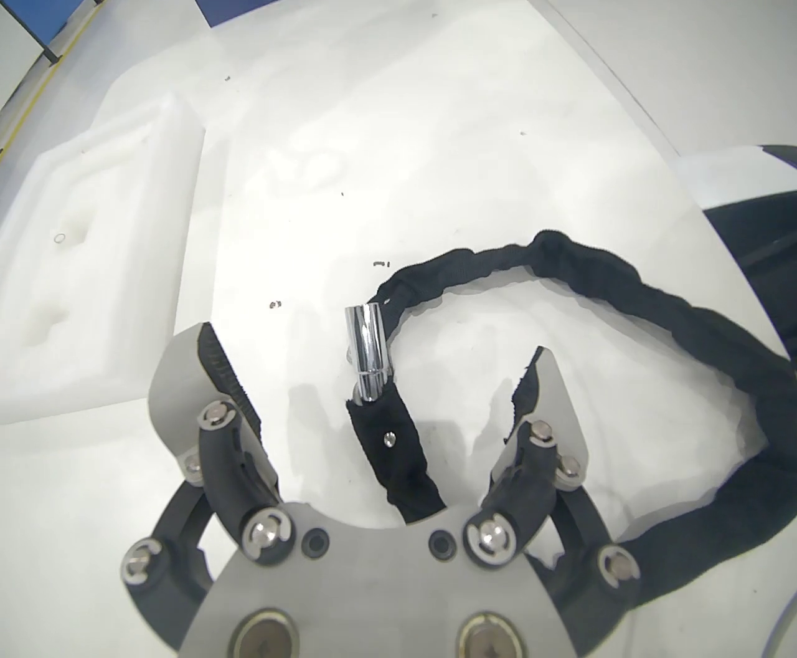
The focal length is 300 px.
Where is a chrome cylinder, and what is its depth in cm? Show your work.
Location: (368, 349)
Edges: (358, 305), (376, 399)
Apparent span = √((376 - 358)² + (399 - 305)²) = 96 px
True span ≈ 4.7 cm
Distance from the camera = focal length · true span / apparent span = 300 · 4.7 / 96 = 14.7 cm
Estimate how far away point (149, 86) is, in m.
0.401
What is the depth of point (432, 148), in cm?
23.5
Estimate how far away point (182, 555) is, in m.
0.067
